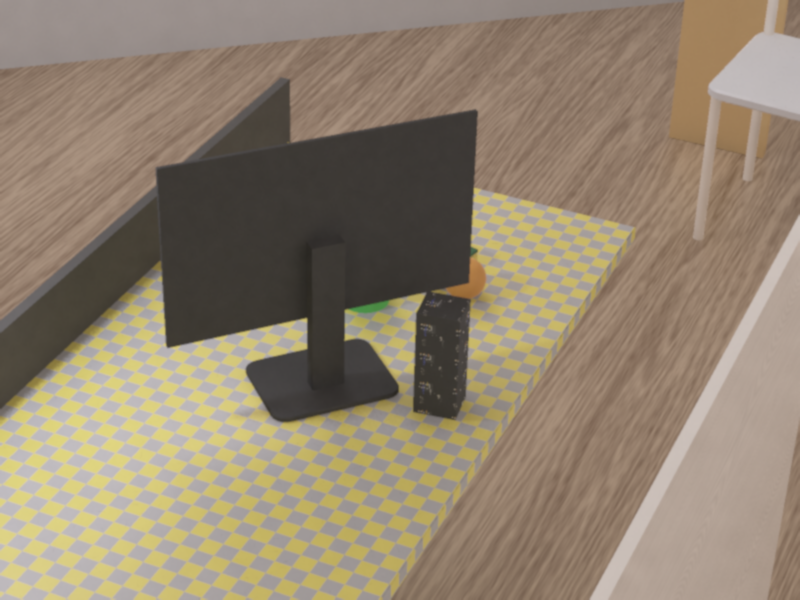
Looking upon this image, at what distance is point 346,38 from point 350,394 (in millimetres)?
3227

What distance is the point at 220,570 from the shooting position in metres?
2.631

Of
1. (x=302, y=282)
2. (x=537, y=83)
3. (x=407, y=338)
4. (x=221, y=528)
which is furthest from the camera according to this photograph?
(x=537, y=83)

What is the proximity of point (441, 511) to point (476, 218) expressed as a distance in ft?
2.791

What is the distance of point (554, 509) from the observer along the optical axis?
407.2 cm

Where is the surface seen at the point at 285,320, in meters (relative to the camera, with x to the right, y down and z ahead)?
(-0.181, 0.032, 2.914)

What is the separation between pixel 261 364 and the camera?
3.034 metres

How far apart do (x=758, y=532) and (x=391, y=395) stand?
0.830 metres

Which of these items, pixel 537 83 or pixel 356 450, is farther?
pixel 537 83

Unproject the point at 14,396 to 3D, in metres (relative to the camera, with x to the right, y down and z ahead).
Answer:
(-0.621, 0.155, 2.963)

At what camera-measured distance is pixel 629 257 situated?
16.241 ft

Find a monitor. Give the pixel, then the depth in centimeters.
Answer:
(316, 248), 283.0 centimeters

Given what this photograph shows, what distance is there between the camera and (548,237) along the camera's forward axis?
3.405m

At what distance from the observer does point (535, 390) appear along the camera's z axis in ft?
14.565

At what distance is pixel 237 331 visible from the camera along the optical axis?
2.887 metres

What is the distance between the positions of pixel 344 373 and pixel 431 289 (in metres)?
0.197

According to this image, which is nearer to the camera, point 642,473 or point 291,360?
point 291,360

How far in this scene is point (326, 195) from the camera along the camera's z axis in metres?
2.818
